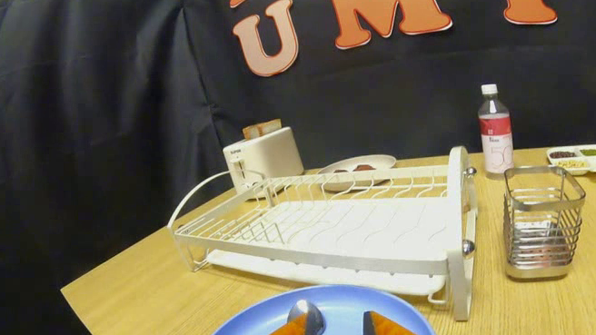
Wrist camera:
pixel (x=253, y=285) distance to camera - 32.8 cm
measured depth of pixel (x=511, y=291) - 18.8 cm
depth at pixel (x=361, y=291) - 21.8 cm
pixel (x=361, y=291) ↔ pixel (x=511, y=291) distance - 13.9 cm
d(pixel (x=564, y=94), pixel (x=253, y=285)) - 84.2 cm
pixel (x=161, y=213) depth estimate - 103.0 cm
